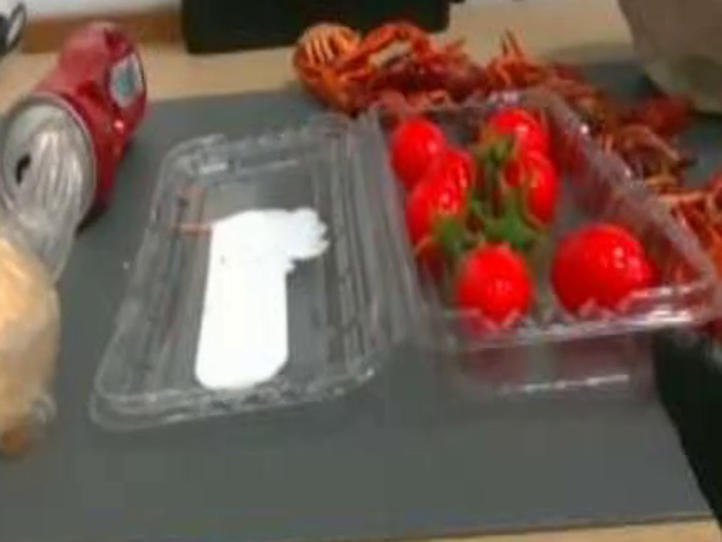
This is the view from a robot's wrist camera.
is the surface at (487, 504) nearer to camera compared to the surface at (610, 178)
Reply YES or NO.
YES
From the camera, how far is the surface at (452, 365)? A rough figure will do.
around 273 mm
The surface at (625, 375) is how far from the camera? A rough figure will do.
around 280 mm
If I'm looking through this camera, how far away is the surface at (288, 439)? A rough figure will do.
around 266 mm
